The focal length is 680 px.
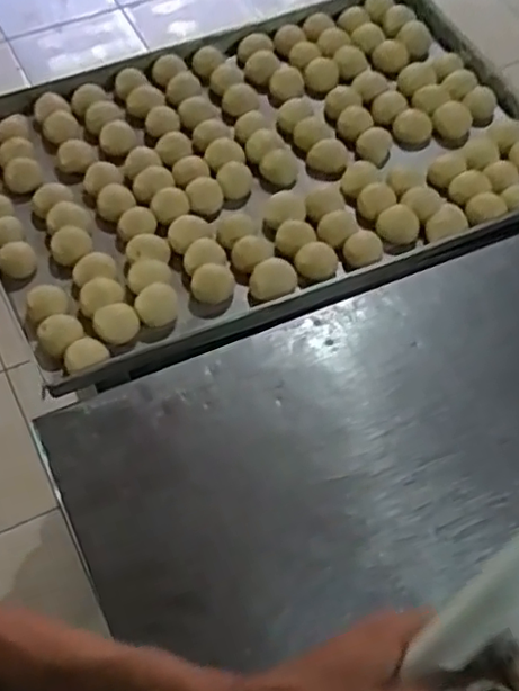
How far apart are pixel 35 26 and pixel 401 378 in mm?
2249

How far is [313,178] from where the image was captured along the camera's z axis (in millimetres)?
904

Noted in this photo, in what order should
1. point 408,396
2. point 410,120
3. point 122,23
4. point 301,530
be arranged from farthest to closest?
point 122,23 > point 410,120 > point 408,396 > point 301,530

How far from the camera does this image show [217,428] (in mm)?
672

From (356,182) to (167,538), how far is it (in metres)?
0.50

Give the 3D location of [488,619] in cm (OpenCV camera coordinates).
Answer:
(10.4, 12.6, 29.9)

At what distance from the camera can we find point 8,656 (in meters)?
0.30

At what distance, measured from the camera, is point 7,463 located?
5.142ft

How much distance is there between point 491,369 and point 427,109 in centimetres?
40.4

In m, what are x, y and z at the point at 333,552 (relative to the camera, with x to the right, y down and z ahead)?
(0.067, 0.191, 0.602)

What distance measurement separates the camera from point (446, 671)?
0.30 m

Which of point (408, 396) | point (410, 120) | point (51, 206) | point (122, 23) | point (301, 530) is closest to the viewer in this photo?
point (301, 530)

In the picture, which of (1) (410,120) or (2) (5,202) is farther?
(1) (410,120)

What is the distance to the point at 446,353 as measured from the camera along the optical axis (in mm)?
726

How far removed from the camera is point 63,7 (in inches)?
98.63

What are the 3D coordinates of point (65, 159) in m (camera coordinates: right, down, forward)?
(-0.245, -0.226, 0.877)

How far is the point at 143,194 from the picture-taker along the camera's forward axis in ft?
2.76

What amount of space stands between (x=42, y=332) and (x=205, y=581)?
322 millimetres

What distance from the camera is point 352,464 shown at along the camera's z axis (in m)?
0.65

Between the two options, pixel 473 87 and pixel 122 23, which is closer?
pixel 473 87

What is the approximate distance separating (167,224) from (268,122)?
0.706 feet

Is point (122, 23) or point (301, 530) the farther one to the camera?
point (122, 23)

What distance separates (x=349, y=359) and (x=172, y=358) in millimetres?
187
